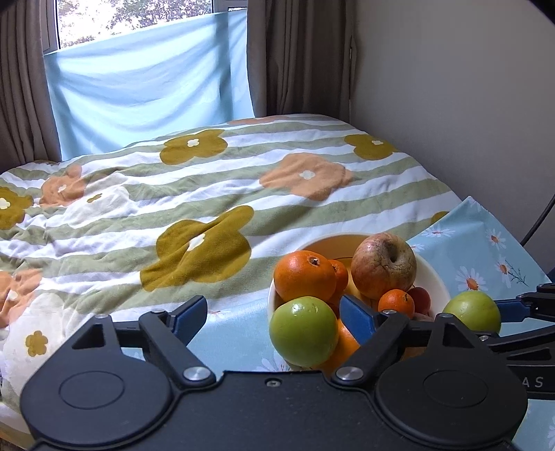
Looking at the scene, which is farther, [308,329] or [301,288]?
[301,288]

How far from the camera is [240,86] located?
4.077 ft

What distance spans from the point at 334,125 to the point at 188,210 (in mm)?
842

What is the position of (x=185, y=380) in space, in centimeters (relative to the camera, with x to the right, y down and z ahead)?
(-2.3, 3.7, 5.8)

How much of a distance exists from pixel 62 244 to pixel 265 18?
4.164ft

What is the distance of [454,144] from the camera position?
780 mm

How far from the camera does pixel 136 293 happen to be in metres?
0.48

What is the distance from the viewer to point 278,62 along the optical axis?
3.607ft

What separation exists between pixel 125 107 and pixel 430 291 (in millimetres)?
1464

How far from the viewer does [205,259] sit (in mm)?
531

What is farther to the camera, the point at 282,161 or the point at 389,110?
the point at 389,110

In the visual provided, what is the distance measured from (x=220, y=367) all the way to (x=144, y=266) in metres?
0.41

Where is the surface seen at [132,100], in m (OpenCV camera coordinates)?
(-0.735, -0.732, 1.062)

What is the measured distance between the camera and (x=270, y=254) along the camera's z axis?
558mm

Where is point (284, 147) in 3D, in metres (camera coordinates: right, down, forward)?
(0.042, -0.343, 0.912)

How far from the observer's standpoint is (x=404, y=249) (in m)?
0.24

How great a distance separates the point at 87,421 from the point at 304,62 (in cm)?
147.6

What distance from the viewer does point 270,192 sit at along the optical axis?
0.72 meters

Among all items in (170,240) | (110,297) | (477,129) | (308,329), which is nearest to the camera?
(308,329)

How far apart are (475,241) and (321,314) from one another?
349 millimetres

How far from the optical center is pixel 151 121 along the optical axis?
3.850 ft

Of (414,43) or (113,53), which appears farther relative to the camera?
(113,53)

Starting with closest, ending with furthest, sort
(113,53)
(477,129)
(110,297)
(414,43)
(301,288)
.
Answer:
(301,288) → (110,297) → (477,129) → (414,43) → (113,53)
